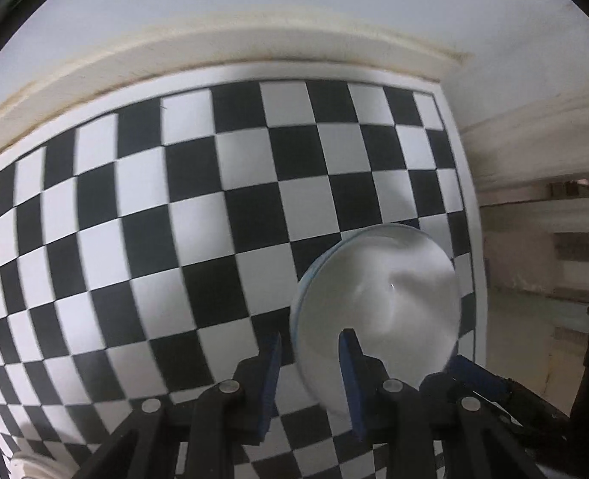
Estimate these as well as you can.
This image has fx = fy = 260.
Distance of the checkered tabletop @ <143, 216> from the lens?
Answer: 7.7 in
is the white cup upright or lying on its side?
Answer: upright
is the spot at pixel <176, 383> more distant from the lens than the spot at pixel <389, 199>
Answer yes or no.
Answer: no
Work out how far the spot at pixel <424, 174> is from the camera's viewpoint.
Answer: 10.5 in
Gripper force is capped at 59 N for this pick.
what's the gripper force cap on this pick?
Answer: The gripper force is capped at 59 N.
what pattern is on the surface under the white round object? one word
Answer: checkered
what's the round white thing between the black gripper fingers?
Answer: a white cup or bowl
